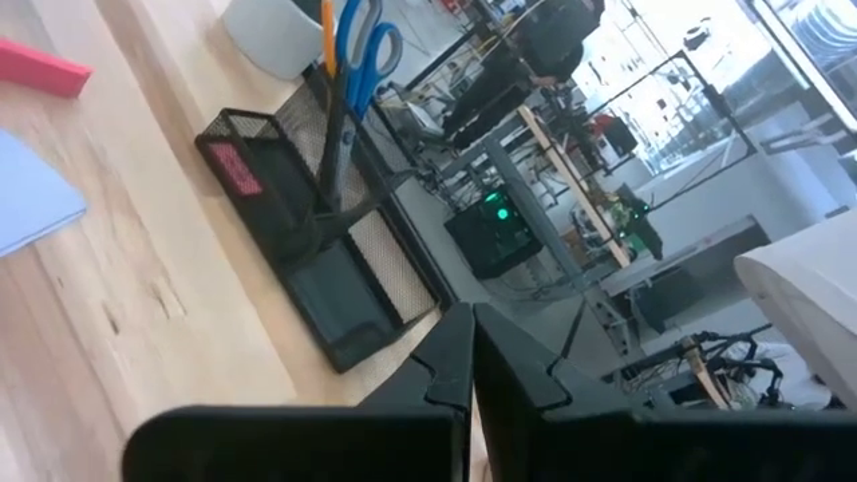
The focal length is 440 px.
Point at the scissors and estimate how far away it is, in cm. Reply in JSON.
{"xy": [362, 74], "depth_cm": 34.8}
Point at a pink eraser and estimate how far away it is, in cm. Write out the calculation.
Location: (34, 68)
Endpoints: (35, 87), (46, 54)
Size in the image = sqrt((46 - 35)**2 + (87 - 54)**2) = 35 px
Actual size ~ 2.0 cm
Distance from the camera = focal length * actual size / size in the image = 440 * 2.0 / 35 = 25.1 cm
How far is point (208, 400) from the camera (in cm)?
22.8
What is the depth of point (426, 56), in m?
3.913
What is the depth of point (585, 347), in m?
3.885
